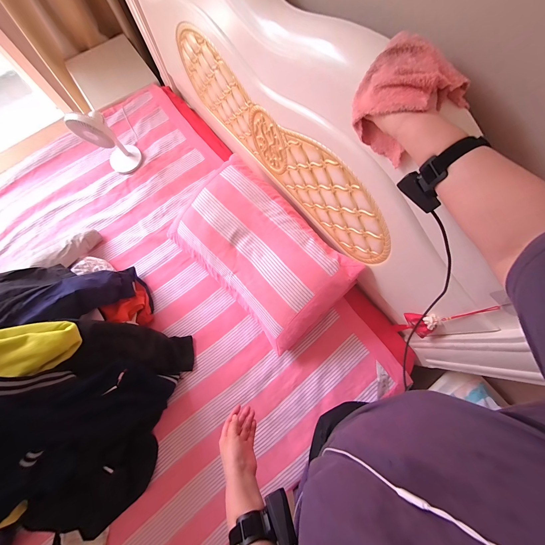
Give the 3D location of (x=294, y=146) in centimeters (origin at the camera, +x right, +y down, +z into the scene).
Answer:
(6.2, -35.3, 69.4)

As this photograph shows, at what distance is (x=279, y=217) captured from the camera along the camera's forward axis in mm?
847

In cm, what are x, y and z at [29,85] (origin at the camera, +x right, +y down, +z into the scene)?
(-143.7, -110.6, 146.3)

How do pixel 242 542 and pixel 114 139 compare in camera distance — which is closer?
pixel 242 542

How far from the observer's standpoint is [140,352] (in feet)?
2.661

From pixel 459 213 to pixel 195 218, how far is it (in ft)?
2.593

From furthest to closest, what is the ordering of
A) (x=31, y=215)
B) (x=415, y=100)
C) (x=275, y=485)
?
(x=31, y=215), (x=275, y=485), (x=415, y=100)

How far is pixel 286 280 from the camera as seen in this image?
2.618 ft

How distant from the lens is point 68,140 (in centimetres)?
116.4

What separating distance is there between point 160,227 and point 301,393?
872 millimetres

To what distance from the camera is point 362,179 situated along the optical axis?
560 mm

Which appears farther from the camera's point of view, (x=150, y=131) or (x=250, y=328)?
(x=150, y=131)

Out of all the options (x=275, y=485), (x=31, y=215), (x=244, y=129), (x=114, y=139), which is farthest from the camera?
(x=31, y=215)

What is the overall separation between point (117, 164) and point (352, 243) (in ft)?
3.570

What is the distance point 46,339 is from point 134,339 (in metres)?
0.232

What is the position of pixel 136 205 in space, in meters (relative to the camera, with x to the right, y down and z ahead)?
(-0.604, -0.299, 1.101)

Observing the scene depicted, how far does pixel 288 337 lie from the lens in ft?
2.694

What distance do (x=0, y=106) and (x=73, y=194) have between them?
1.085 m

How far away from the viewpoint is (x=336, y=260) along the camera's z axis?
777 millimetres

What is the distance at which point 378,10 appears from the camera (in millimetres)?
494

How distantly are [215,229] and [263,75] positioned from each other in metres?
0.469

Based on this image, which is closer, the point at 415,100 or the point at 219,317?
the point at 415,100

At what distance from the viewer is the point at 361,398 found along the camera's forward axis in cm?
84.2
